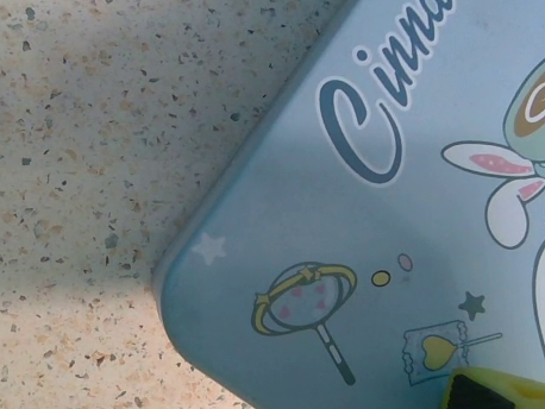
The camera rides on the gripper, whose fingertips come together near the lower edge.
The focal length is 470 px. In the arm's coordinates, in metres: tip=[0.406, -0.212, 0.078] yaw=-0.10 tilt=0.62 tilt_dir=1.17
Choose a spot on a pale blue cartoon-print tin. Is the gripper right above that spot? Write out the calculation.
Pale blue cartoon-print tin: at (389, 239)
Spot straight below the gripper: (212, 390)
Error right in the image ≈ 0.035 m
Error up in the image ≈ 0.030 m
Image right, in the arm's axes = (cos(yaw), sin(yaw)) = (cos(-0.10), sin(-0.10)) = (0.995, -0.100)
Image up, in the arm's axes = (-sin(yaw), cos(yaw)) = (0.100, 0.995)
Move = error right × image right + error up × image up = 0.035 × (0.995, -0.100) + 0.030 × (0.100, 0.995) = (0.038, 0.026) m
Target = tip + move = (0.406, -0.212) + (0.038, 0.026) = (0.444, -0.186) m
Distance to move = √(0.038² + 0.026²) = 0.046 m
Lined up (within 0.02 m)? 0.046 ≥ 0.02, so no
